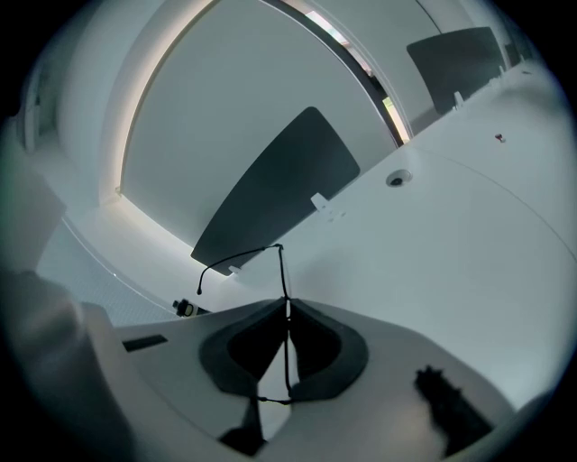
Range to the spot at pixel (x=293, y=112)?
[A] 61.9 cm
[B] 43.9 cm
[B]
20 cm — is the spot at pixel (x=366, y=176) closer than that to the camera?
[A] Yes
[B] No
[B]
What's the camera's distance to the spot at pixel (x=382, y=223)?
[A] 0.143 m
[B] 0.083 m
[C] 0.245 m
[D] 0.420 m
[C]
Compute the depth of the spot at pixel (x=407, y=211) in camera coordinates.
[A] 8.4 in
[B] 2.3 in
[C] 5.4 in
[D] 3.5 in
[A]
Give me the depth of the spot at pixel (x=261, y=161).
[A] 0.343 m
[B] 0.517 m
[A]
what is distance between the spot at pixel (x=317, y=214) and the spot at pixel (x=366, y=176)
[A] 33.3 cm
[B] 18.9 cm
[B]
